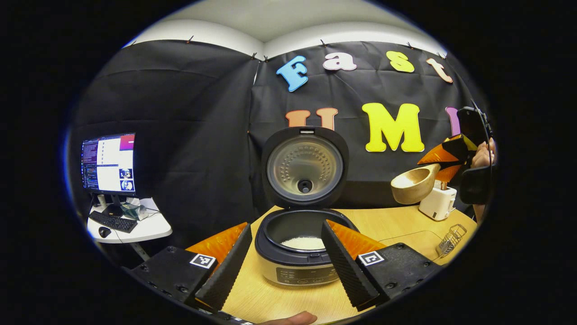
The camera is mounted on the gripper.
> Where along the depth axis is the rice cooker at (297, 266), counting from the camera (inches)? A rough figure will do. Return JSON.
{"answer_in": 6}
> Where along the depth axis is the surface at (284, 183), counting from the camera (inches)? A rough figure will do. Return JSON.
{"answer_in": 15}
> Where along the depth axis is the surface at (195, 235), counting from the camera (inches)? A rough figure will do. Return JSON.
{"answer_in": 26}
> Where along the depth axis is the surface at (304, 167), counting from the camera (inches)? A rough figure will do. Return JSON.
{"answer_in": 14}
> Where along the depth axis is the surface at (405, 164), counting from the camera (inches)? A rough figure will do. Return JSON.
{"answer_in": 21}
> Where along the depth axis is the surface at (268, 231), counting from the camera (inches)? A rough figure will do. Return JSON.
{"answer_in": 11}
